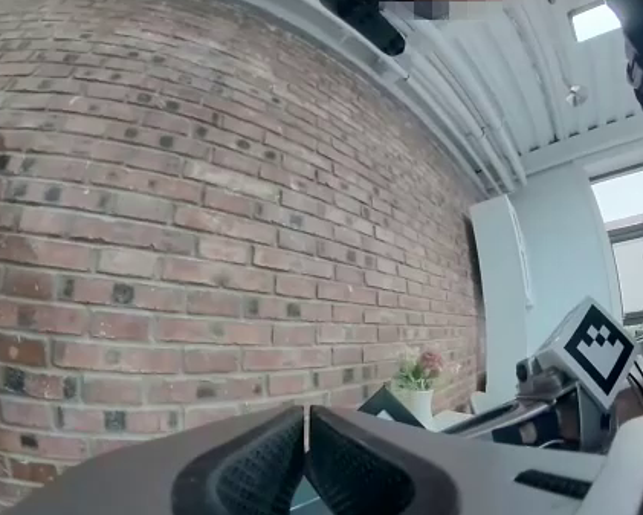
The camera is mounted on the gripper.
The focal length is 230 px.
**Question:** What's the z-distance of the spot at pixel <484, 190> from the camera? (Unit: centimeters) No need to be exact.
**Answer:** 252 cm

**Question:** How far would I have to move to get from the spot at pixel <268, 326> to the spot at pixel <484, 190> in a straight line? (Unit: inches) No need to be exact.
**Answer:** 121 in

